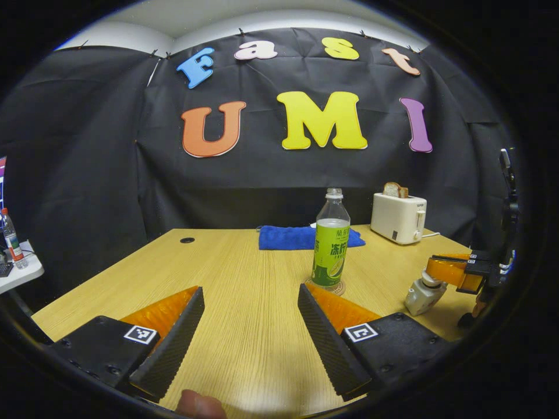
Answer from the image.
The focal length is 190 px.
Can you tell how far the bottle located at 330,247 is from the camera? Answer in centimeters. 28.2 cm
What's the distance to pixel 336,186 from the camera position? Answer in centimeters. 64.0 cm
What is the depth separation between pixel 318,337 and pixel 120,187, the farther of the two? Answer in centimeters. 44.5 cm
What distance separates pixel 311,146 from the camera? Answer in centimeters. 63.3 cm
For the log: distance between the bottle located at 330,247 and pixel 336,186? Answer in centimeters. 41.0 cm
